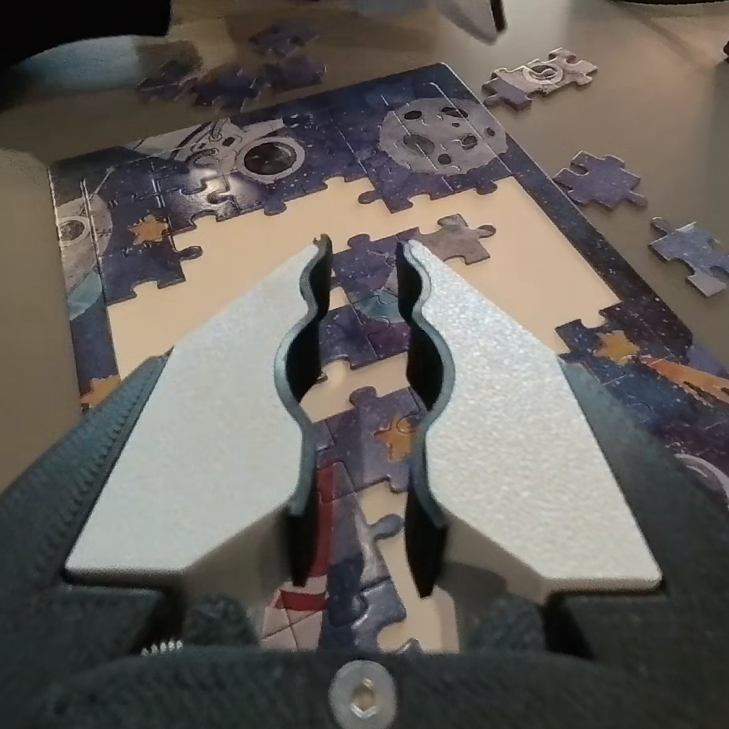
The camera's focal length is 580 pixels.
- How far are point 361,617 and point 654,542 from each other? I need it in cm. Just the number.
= 12.0
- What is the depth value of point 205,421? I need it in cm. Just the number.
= 8.4
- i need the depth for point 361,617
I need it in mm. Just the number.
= 174
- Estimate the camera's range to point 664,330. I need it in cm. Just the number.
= 21.9
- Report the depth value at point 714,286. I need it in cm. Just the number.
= 22.9
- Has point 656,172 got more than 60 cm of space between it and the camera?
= no
